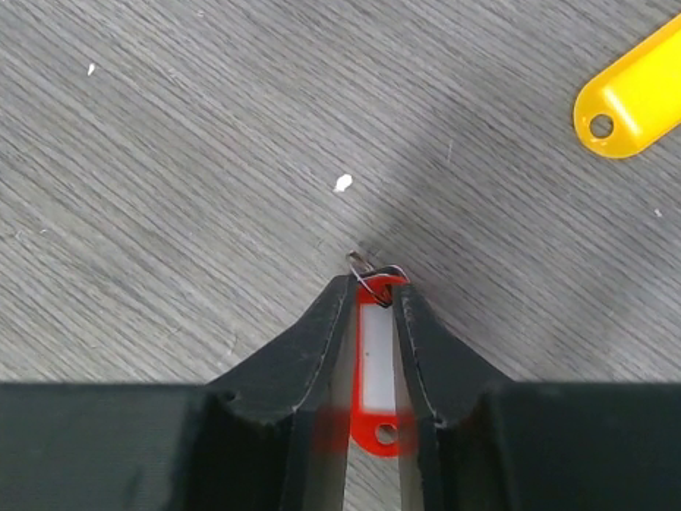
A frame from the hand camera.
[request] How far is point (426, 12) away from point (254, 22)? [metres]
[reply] Around 0.047 m
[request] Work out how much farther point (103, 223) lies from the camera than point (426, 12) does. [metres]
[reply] Around 0.025 m
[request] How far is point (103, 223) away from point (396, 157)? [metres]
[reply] Around 0.087 m
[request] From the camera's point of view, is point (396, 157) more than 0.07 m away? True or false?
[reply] True
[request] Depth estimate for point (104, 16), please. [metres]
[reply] Around 0.162 m
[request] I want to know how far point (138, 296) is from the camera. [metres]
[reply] Around 0.170 m
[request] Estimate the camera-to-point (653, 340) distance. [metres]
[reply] Around 0.143 m
